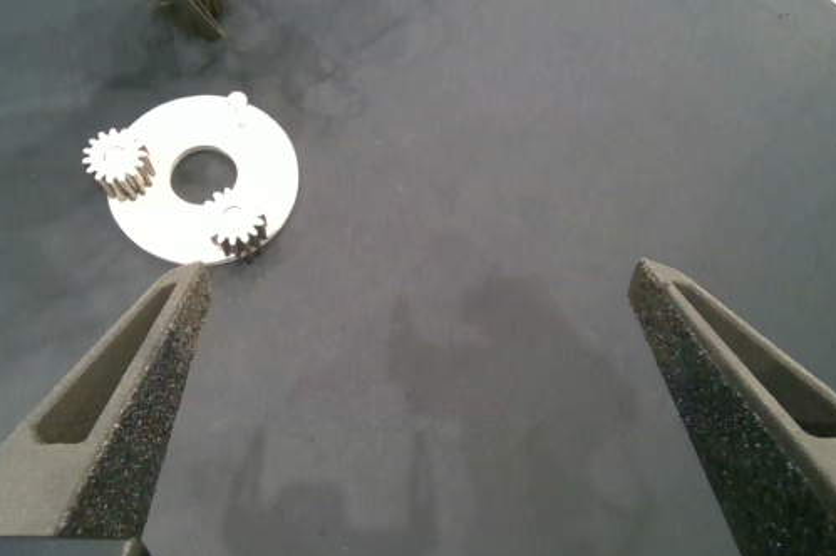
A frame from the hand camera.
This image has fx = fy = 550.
(1) Is the right half of the image free of the silver planetary gear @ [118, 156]?
Solution: yes
(2) If you had to point to where the white disc is, would you point left or right of centre?
Solution: left
